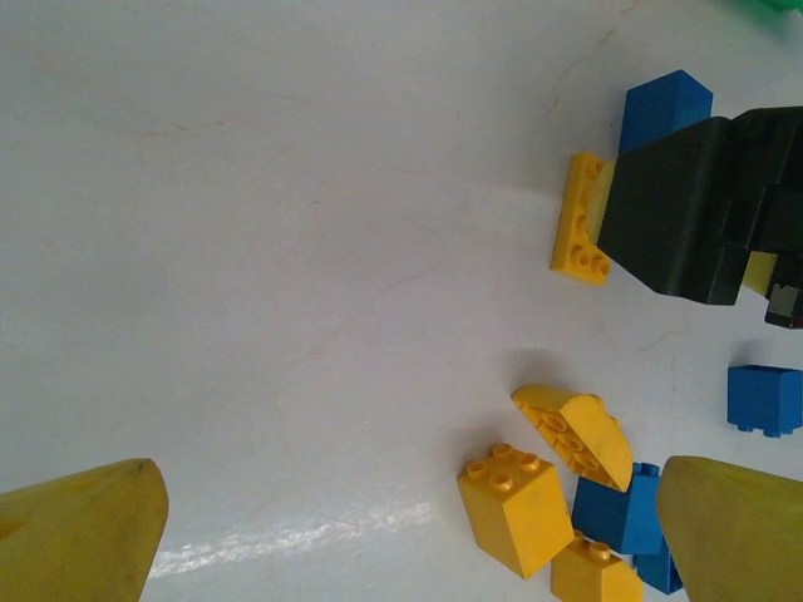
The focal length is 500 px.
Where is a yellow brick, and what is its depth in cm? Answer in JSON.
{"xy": [590, 573], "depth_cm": 23.4}
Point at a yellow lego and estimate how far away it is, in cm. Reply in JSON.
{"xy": [511, 494], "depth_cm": 20.0}
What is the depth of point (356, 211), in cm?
19.7
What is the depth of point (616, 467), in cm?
23.0
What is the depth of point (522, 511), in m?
0.202
